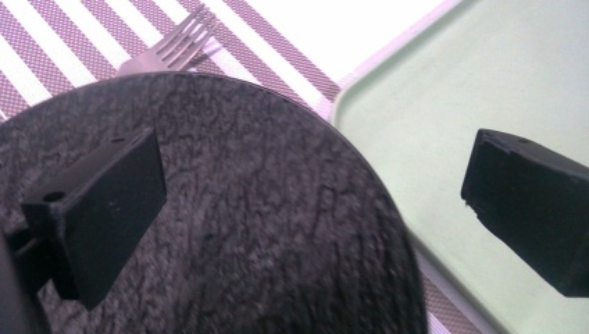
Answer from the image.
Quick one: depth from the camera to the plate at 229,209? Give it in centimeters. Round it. 14cm
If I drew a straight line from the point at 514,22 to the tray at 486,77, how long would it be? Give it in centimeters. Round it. 6cm
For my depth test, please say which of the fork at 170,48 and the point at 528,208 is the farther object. the fork at 170,48
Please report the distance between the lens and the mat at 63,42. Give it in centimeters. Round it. 17cm
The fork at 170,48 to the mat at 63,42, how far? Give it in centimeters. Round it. 6cm
